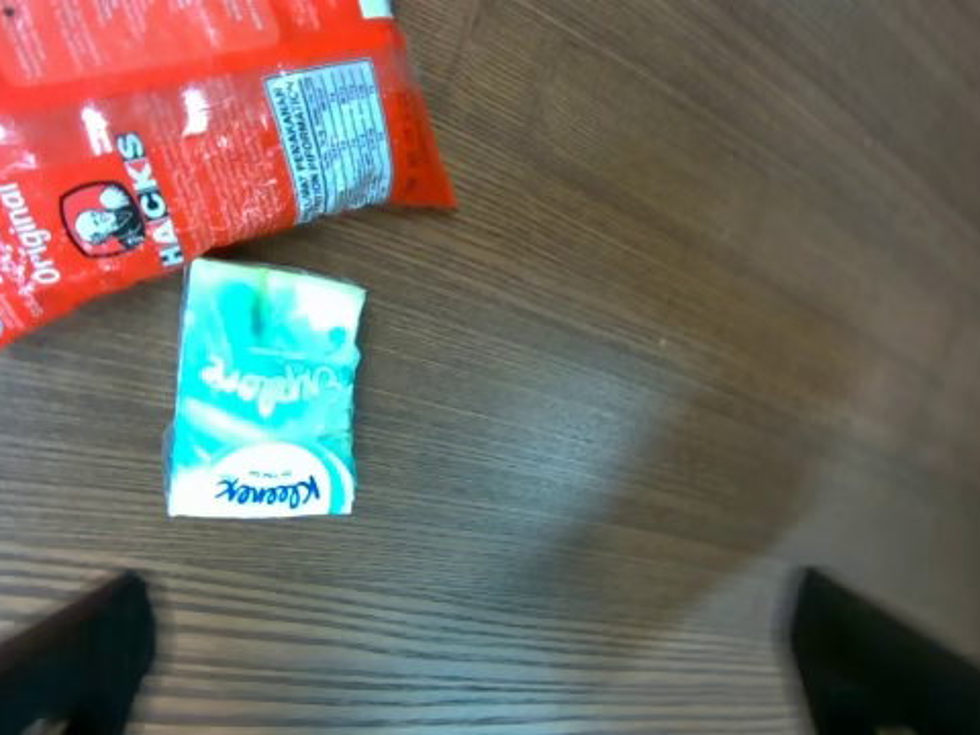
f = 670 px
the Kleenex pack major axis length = 7 centimetres
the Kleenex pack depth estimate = 19 centimetres
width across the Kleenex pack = 5 centimetres
